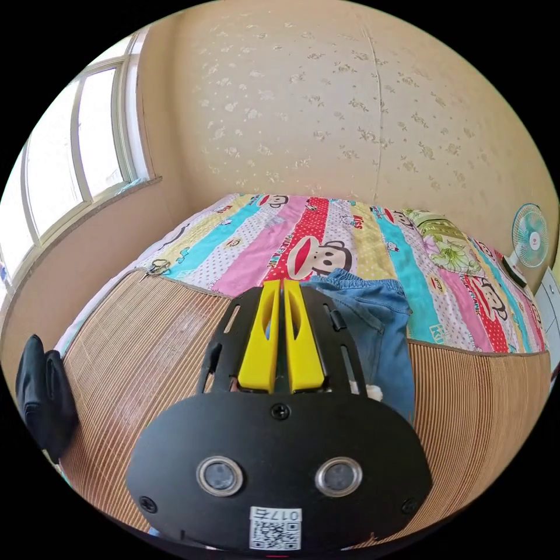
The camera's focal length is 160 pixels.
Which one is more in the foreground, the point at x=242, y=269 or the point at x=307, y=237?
the point at x=242, y=269
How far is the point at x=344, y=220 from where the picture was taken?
634 mm
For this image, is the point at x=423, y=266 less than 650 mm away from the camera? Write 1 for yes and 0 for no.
1
